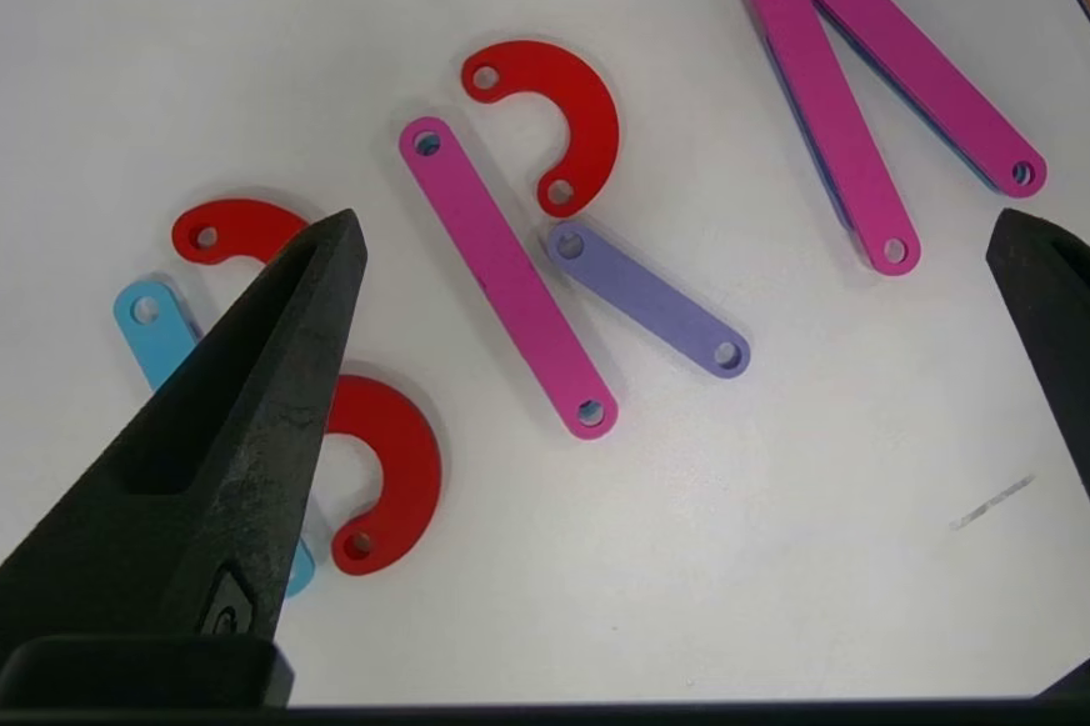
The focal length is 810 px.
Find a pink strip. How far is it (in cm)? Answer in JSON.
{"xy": [436, 159], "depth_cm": 28.6}
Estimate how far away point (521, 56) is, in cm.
29.8
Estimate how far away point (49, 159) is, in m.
0.28
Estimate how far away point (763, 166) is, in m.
0.31
